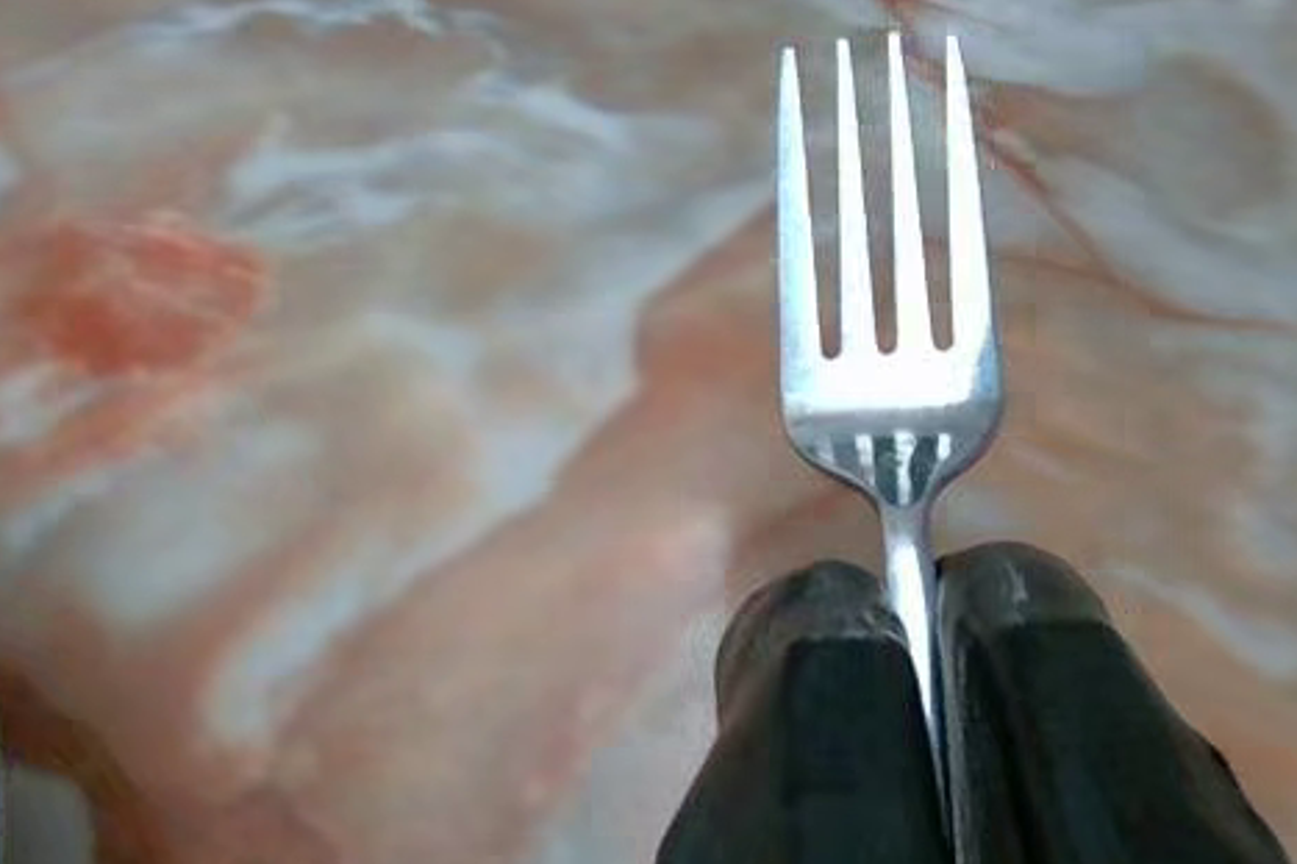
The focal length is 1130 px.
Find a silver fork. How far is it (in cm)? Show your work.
Position in the image: (901, 418)
Endpoints: (781, 403), (1001, 398)
Apparent size = sqrt((1001 - 781)**2 + (403 - 398)**2) = 220 px
True size ~ 2.3 cm
Depth = focal length * true size / apparent size = 1130 * 2.3 / 220 = 11.8 cm
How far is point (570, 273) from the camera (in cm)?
21.1
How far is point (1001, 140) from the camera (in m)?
0.252
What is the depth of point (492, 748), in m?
0.149
